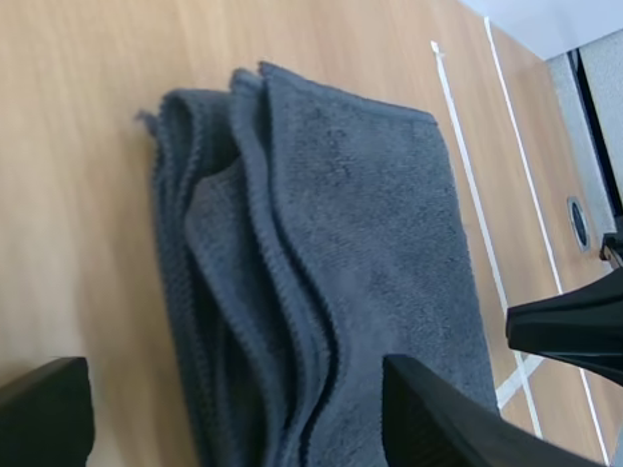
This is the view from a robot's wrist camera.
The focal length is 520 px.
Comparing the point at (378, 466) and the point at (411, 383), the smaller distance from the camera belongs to the point at (411, 383).
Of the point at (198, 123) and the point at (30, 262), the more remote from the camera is the point at (198, 123).
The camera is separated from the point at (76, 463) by 0.107 metres.
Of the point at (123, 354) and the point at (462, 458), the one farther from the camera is the point at (123, 354).
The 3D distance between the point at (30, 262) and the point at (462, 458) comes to 0.096 metres.
